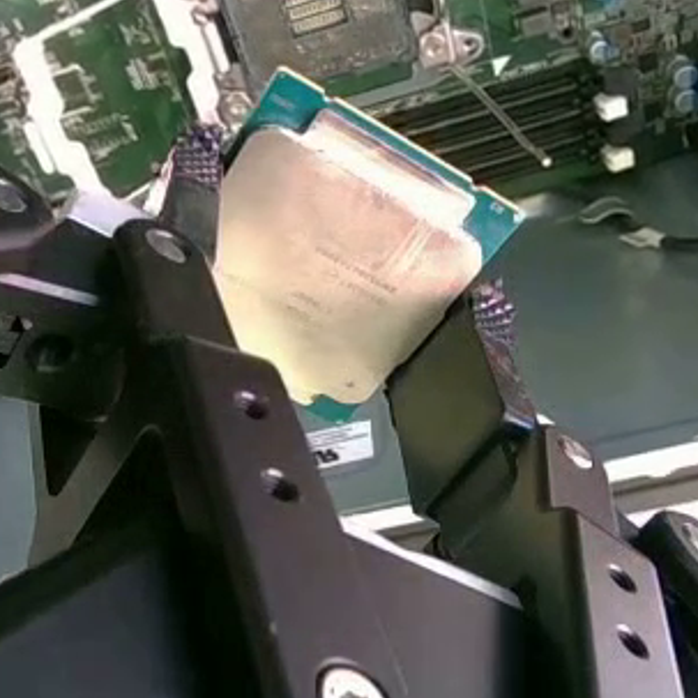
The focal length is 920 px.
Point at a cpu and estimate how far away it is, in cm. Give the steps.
Location: (342, 263)
Opposite edges: (219, 190), (438, 322)
Span in the image = sqrt((438 - 219)^2 + (322 - 190)^2) = 256 px
Actual span: about 4.2 cm
Distance from the camera = focal length * actual span / span in the image = 920 * 4.2 / 256 = 15.1 cm
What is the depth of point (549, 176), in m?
0.336
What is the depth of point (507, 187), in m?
0.339
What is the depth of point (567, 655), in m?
0.081
